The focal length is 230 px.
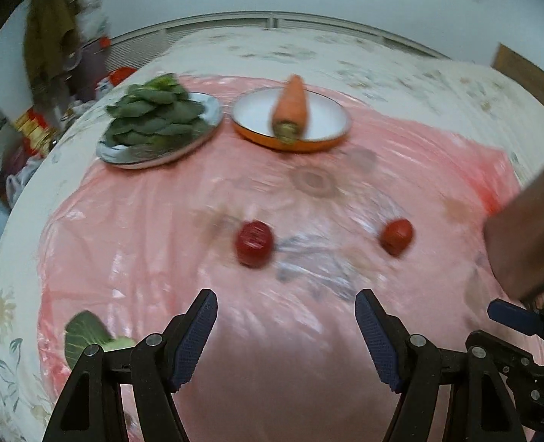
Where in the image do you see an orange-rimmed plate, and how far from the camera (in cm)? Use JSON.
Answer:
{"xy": [252, 114], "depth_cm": 30.8}

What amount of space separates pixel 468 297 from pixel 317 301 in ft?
0.54

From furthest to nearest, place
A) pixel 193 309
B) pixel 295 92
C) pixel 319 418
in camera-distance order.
pixel 295 92
pixel 319 418
pixel 193 309

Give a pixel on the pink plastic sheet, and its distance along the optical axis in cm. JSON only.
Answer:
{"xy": [321, 394], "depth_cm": 12.6}

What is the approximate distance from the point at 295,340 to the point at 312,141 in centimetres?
21.3

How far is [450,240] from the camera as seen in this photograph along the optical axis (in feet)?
0.68

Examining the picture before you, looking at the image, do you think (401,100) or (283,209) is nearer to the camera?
(283,209)

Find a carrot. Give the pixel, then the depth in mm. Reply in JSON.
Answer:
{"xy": [290, 108], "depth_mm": 252}

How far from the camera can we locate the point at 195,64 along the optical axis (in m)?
0.48

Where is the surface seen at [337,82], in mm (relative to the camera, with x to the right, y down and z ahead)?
(138, -303, 428)

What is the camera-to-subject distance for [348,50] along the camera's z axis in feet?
2.21

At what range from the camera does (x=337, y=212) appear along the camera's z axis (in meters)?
0.22

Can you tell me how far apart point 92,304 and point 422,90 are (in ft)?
2.75

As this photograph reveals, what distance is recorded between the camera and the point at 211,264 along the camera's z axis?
17.9 cm

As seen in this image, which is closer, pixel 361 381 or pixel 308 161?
pixel 361 381

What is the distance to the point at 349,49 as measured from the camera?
685 mm

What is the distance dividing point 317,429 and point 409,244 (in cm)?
17.2

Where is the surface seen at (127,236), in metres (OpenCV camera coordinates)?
(-0.133, 0.013, 0.185)

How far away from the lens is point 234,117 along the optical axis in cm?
28.3

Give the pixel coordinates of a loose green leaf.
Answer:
(85, 336)

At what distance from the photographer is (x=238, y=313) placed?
0.525ft
